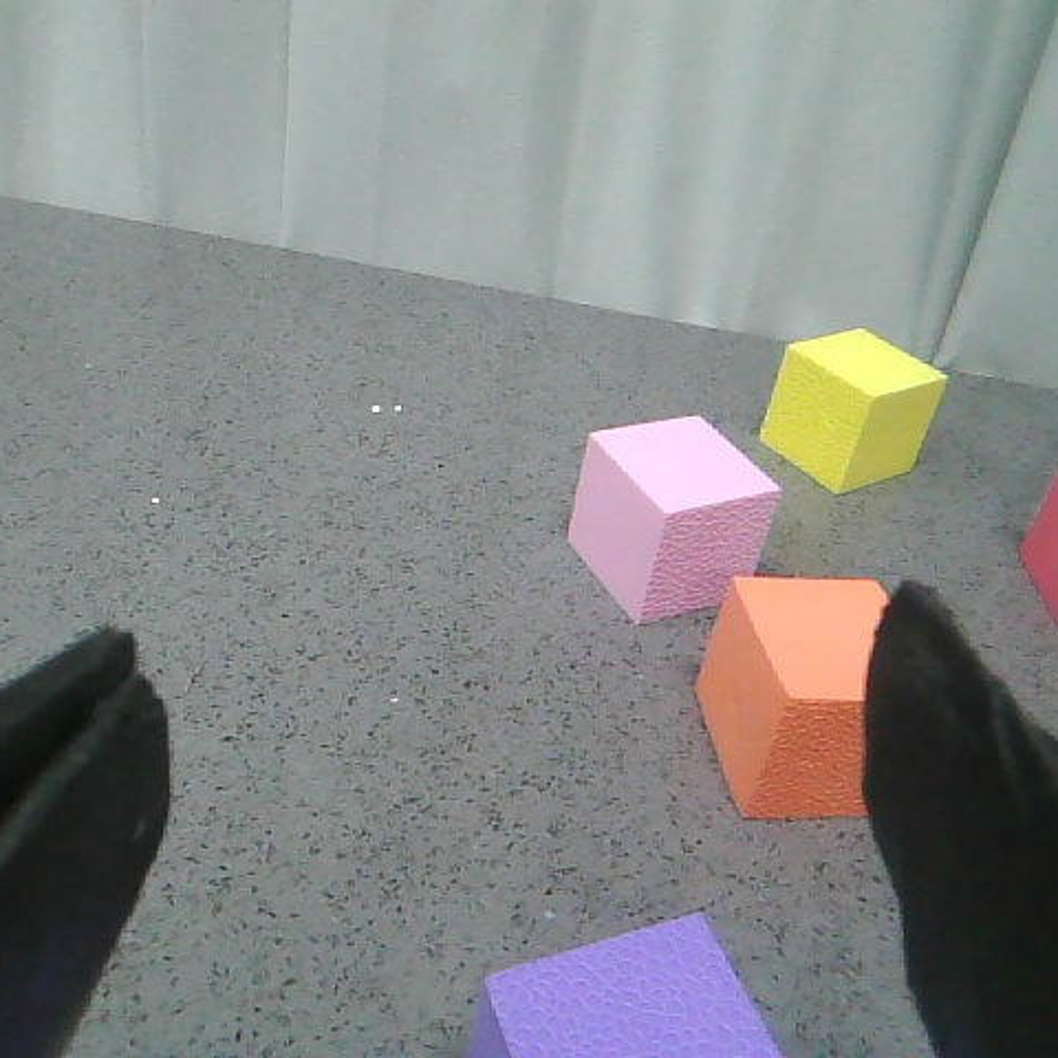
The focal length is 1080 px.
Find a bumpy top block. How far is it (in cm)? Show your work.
Pixel: (856, 402)
Edge pixels: (776, 381), (923, 440)
Span in pixels = sqrt((923 - 776)^2 + (440 - 381)^2) = 158 px
Real span: about 8.4 cm
Depth = focal length * real span / span in pixels = 1080 * 8.4 / 158 = 57.4 cm
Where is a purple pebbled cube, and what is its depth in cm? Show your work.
Pixel: (644, 992)
Edge pixels: (486, 986), (741, 986)
Span in pixels = 741 - 486 = 255 px
Real span: about 6.1 cm
Depth = focal length * real span / span in pixels = 1080 * 6.1 / 255 = 25.8 cm
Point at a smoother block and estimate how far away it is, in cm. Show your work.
Pixel: (783, 677)
Edge pixels: (774, 817), (798, 580)
Span in pixels = sqrt((798 - 774)^2 + (817 - 580)^2) = 238 px
Real span: about 8.3 cm
Depth = focal length * real span / span in pixels = 1080 * 8.3 / 238 = 37.7 cm
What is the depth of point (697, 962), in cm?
26.2
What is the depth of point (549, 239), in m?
0.694
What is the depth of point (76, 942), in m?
0.082
